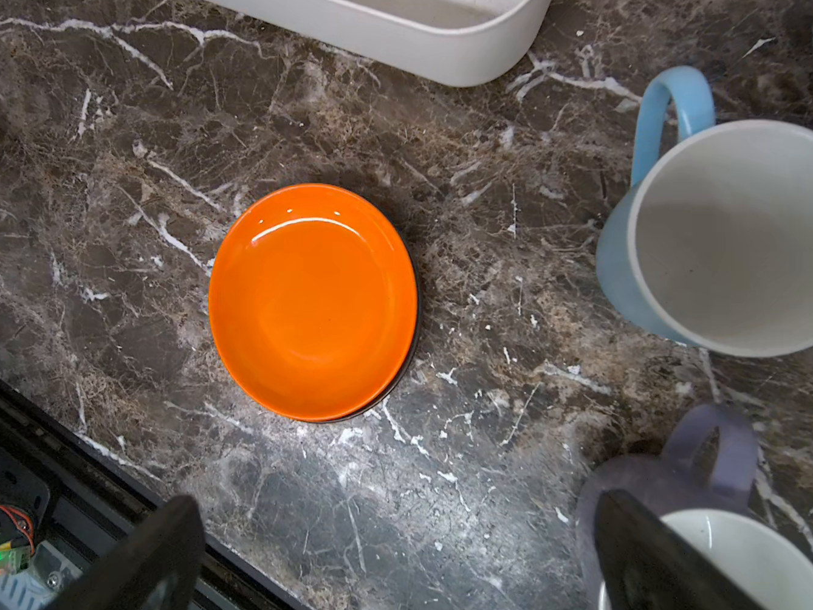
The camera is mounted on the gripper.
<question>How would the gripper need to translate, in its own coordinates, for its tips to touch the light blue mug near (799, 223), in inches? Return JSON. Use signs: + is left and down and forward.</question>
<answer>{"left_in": -6.5, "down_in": -1.3, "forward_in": 3.8}</answer>
